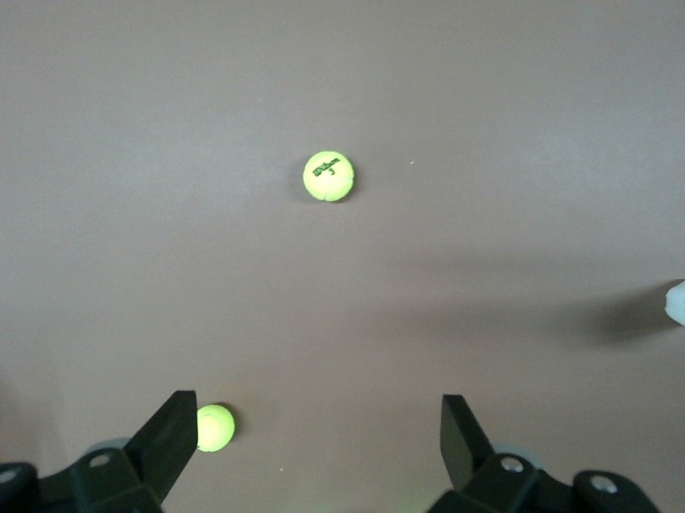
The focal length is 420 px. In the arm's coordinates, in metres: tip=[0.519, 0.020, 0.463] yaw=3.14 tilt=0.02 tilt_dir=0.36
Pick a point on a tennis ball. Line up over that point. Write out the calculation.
Tennis ball: at (329, 173)
Spot straight below the gripper: (345, 272)
Gap right in the image ≈ -0.017 m
Gap up in the image ≈ 0.141 m
Image right, in the arm's axes = (cos(yaw), sin(yaw)) = (cos(3.14), sin(3.14)) = (-1.000, 0.002)
Image up, in the arm's axes = (-sin(yaw), cos(yaw)) = (-0.002, -1.000)
Move = gap right × image right + gap up × image up = -0.017 × (-1.000, 0.002) + 0.141 × (-0.002, -1.000) = (0.017, -0.141) m
Goal = tip + move = (0.519, 0.020) + (0.017, -0.141) = (0.536, -0.121) m
Length of the move = √(0.017² + (-0.141)²) = 0.142 m
Lined up already (within 0.02 m)? 0.142 ≥ 0.02, so no
